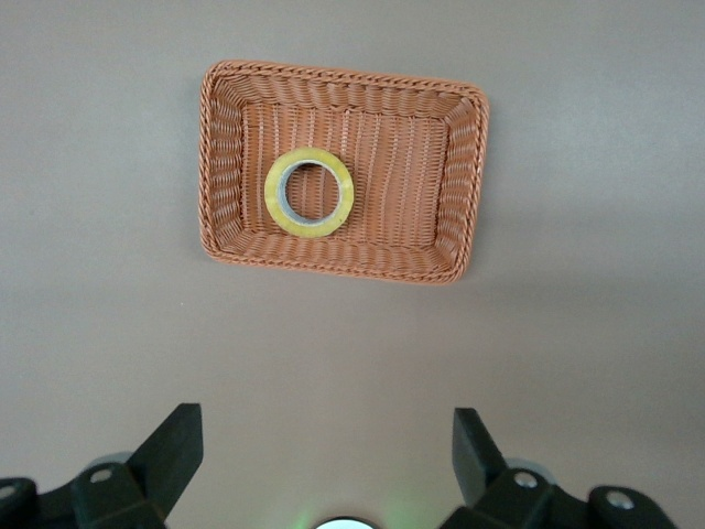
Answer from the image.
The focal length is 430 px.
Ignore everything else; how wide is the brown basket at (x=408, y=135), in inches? Somewhere near 9.6 inches.
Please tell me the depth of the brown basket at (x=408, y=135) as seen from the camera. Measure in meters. Depth: 0.565 meters.
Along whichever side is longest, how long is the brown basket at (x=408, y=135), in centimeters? That's around 34.5 centimeters.
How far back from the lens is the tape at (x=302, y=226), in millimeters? About 551 millimeters from the camera.
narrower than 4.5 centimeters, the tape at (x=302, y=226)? Nope.
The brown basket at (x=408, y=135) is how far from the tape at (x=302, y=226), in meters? I'd say 0.185 meters.
